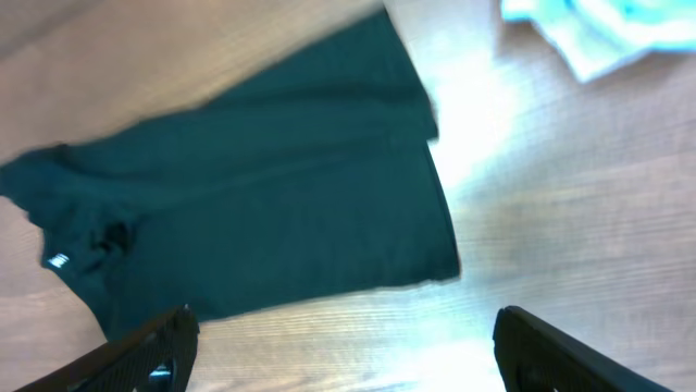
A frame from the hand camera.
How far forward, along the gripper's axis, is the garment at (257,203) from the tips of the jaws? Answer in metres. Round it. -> That'd be 0.30 metres.
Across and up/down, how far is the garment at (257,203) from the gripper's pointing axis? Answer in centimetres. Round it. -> Shift 10 centimetres to the left and 11 centimetres down.
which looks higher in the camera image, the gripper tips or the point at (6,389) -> In the camera image, the gripper tips appear higher than the point at (6,389).
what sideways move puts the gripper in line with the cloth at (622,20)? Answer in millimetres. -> I'd say 172 millimetres to the right.
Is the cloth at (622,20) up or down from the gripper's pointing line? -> To aim directly at the cloth at (622,20), the end effector must shift, in its own frame, up.
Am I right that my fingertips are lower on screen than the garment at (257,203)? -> Yes.
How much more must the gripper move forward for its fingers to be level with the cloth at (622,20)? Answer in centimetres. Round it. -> About 17 centimetres.
